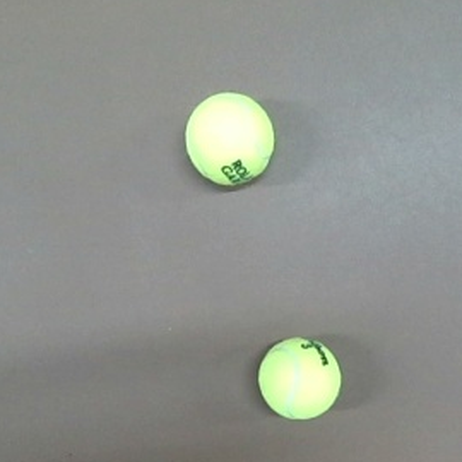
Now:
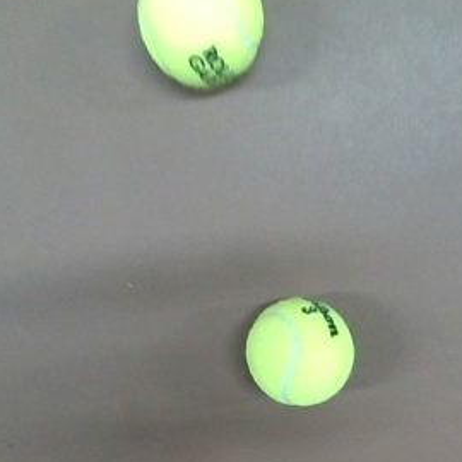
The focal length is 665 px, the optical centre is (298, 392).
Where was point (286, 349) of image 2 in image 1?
[288, 376]
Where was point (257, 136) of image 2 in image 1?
[268, 218]
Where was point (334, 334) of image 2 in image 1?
[325, 363]
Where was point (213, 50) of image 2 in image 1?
[238, 162]
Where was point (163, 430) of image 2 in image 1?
[191, 442]
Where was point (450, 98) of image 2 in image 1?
[410, 192]
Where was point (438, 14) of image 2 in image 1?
[400, 134]
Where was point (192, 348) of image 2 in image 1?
[216, 377]
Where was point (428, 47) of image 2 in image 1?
[393, 156]
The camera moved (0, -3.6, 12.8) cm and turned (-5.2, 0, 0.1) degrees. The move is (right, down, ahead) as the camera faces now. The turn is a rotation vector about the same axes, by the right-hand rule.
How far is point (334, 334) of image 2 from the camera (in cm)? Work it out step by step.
Same point in image 1: (325, 363)
Lens distortion: small
Without the rotation = (325, 363) rotated by (5.2, 0, -0.1) degrees = (325, 302)
Parallax in y = 302 - 334 = -32 px
Pixels from centre = 302 - 392 = -90 px
Depth = (focal length × move down - pixels from centre × move ahead) / parallax = (665 × (-3.6) - (-90) × 12.8) / (-32) = (-2394 - (-1152)) / (-32) = -1242 / (-32) = 38.8 cm
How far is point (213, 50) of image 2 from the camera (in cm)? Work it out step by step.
Same point in image 1: (238, 162)
Lens distortion: small
Without the rotation = (238, 162) rotated by (5.2, 0, -0.1) degrees = (235, 92)
Parallax in y = 92 - 50 = 42 px
Pixels from centre = 92 - 392 = -300 px
Depth = (focal length × move down - pixels from centre × move ahead) / parallax = (665 × (-3.6) - (-300) × 12.8) / 42 = (-2394 - (-3840)) / 42 = 1446 / 42 = 34.4 cm
